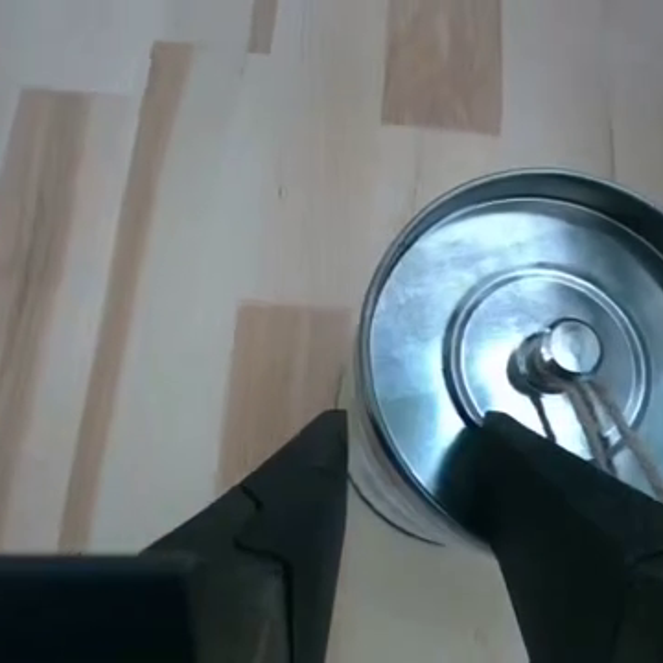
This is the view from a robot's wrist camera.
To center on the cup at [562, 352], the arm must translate right.
